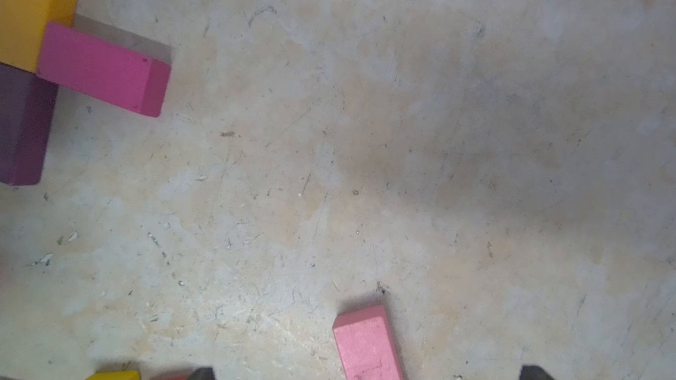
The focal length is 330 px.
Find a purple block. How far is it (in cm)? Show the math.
Position in the image: (16, 96)
Edges: (1, 182), (22, 70)
Span in the image = sqrt((22 - 1)^2 + (182 - 70)^2) = 114 px
Physical span: about 5.6 cm
Distance = focal length * physical span / span in the image = 330 * 5.6 / 114 = 16.2 cm
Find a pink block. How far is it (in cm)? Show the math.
Position in the image: (84, 63)
Edges: (93, 96), (112, 44)
Span in the image = sqrt((112 - 93)^2 + (96 - 44)^2) = 55 px
Physical span: about 2.7 cm
Distance = focal length * physical span / span in the image = 330 * 2.7 / 55 = 16.2 cm
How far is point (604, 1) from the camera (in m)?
0.166
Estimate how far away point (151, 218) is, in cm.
18.6
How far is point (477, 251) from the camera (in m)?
0.178
